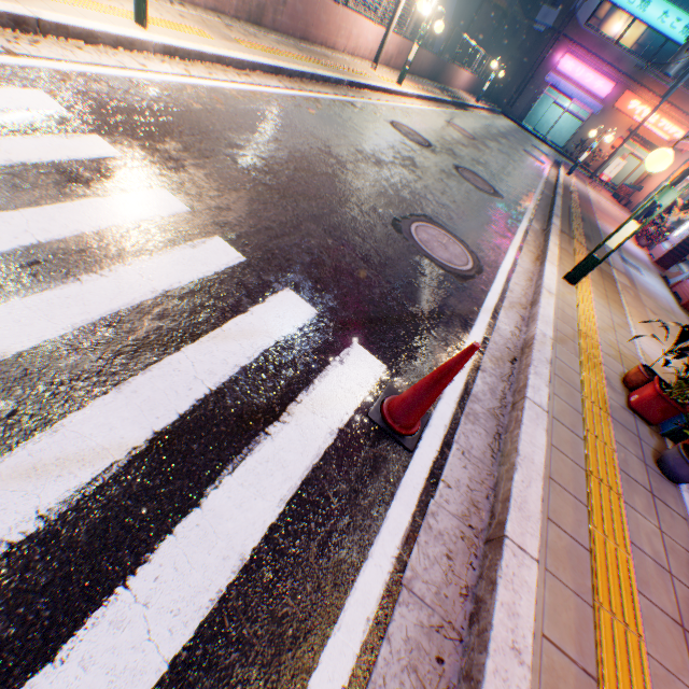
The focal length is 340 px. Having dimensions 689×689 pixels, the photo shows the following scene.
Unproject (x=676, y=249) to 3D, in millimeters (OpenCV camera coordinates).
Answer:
(10198, -2926, 10578)

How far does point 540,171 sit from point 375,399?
18.1 m

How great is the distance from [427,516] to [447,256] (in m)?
3.65

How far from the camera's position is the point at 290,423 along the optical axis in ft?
6.89

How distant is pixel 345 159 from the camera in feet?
18.2

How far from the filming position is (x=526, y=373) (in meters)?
3.33

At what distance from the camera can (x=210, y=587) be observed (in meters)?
1.45

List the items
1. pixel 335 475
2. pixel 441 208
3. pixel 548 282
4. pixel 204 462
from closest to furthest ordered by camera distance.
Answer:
pixel 204 462
pixel 335 475
pixel 548 282
pixel 441 208

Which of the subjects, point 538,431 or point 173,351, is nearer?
point 173,351

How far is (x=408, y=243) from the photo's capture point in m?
4.52

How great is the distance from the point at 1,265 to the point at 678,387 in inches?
221

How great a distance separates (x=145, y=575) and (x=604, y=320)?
632 centimetres

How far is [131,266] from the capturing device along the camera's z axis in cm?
235

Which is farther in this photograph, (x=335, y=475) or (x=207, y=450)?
(x=335, y=475)

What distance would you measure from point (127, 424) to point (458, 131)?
14.7 metres

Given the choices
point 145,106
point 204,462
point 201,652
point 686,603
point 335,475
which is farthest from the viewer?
point 145,106

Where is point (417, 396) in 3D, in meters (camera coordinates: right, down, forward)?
(0.47, 0.34, 2.23)

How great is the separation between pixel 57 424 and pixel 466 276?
14.7 ft

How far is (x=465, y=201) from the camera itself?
703 centimetres

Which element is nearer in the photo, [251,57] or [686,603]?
[686,603]

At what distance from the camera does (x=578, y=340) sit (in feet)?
14.2

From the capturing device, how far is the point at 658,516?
273 cm

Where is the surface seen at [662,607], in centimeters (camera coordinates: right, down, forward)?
(199, 164, 215)
